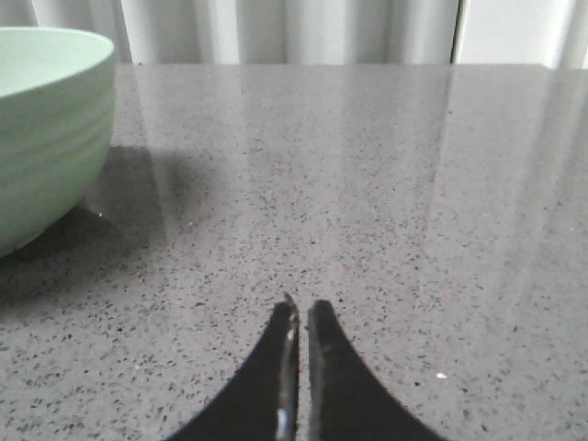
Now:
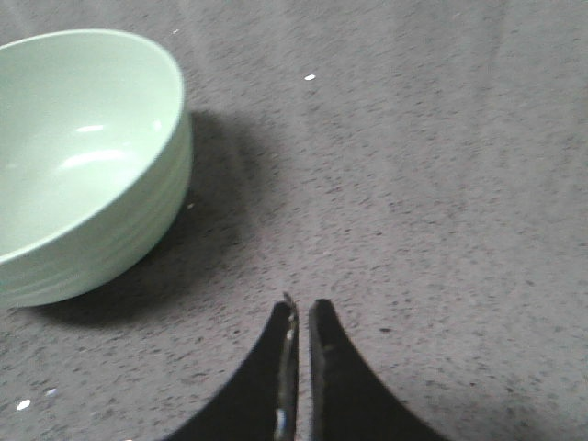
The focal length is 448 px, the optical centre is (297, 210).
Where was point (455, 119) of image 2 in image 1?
[396, 163]
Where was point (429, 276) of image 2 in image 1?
[366, 279]
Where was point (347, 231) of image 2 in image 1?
[277, 239]
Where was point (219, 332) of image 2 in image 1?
[98, 329]
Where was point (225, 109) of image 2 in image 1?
[164, 146]
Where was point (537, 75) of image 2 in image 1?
[472, 138]
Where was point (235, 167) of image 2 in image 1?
[162, 187]
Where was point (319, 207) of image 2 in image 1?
[248, 220]
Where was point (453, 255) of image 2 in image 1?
[393, 262]
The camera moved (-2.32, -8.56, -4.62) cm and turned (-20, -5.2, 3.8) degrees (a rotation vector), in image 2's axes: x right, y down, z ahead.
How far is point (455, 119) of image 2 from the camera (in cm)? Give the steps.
Same point in image 1: (396, 163)
Lens distortion: small
Without the rotation = (396, 163) rotated by (20, 5.2, -3.8) degrees = (444, -21)
Parallax in y = -21 − 119 = -140 px
Pixels from centre = -21 − 210 = -231 px
Depth = (focal length × move down − pixels from centre × move ahead) ÷ parallax = (448 × (-8.56) − (-231) × (-4.62)) ÷ (-140) = (-3834.88 − 1067.22) ÷ (-140) = -4902.1 ÷ (-140) = 35.0 cm
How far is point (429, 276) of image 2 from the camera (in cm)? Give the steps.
Same point in image 1: (366, 279)
Lens distortion: small
Without the rotation = (366, 279) rotated by (20, 5.2, -3.8) degrees = (409, 114)
Parallax in y = 114 − 276 = -162 px
Pixels from centre = 114 − 210 = -96 px
Depth = (focal length × move down − pixels from centre × move ahead) ÷ parallax = (448 × (-8.56) − (-96) × (-4.62)) ÷ (-162) = (-3834.88 − 443.52) ÷ (-162) = -4278.4 ÷ (-162) = 26.4 cm
